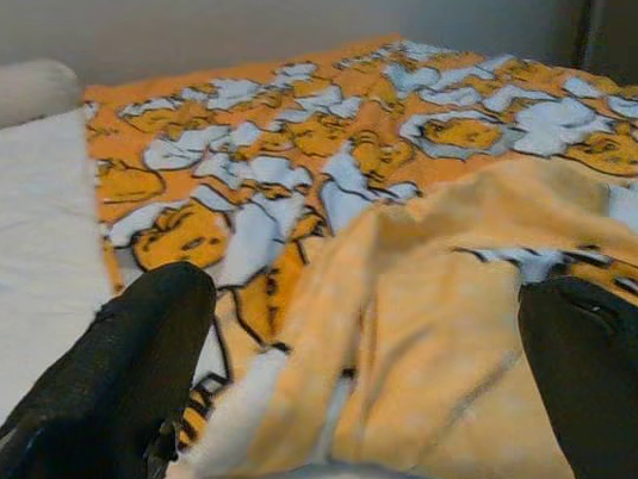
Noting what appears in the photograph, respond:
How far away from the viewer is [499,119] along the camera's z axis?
750 millimetres

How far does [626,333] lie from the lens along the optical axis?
71 millimetres

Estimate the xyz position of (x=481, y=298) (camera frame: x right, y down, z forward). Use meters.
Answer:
(0.109, 0.040, 0.323)

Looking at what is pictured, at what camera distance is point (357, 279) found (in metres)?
0.342

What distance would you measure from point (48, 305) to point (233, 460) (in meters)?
0.300

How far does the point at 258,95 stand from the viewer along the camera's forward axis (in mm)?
980

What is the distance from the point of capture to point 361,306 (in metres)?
0.327

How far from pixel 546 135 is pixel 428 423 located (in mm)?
539

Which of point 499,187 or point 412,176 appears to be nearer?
point 499,187

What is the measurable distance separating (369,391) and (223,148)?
0.544 metres

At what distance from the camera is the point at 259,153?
2.349 ft

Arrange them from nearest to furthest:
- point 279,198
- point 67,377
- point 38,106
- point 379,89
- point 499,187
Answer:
1. point 67,377
2. point 499,187
3. point 279,198
4. point 379,89
5. point 38,106

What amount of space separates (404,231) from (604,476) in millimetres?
341

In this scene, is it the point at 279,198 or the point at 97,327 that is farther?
the point at 279,198

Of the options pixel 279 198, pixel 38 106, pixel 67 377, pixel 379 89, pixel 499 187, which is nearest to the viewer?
pixel 67 377

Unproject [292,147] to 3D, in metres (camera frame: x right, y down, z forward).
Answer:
(-0.038, -0.137, 0.730)

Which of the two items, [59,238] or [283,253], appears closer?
[283,253]

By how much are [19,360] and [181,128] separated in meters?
0.535

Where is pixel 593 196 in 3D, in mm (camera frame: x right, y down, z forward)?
(260, -41, 457)

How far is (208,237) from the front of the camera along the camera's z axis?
0.512 m

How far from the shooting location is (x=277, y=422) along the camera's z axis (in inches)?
11.18

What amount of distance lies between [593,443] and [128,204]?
62.8 cm

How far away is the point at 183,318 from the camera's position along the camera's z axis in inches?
3.36
